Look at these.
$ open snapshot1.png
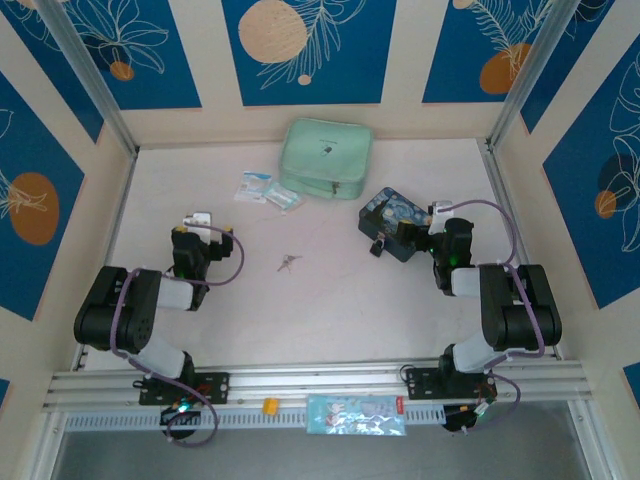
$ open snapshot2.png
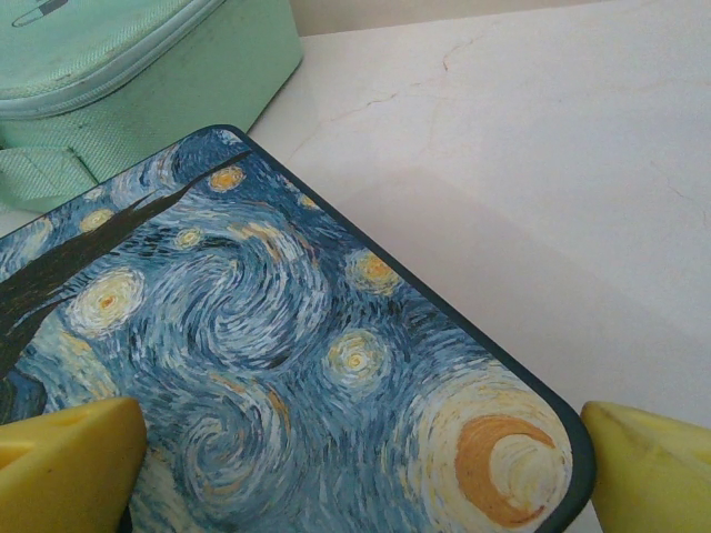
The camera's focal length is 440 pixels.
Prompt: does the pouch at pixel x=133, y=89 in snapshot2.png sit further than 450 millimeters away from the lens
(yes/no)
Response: No

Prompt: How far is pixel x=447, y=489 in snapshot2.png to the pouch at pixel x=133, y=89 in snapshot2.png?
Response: 221 millimeters

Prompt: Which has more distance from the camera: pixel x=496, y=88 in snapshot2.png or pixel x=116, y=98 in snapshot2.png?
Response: Pixel x=496, y=88 in snapshot2.png

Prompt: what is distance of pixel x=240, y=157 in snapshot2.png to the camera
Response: 157 millimeters

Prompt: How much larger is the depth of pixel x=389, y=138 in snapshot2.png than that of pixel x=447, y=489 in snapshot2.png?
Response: 194 millimeters

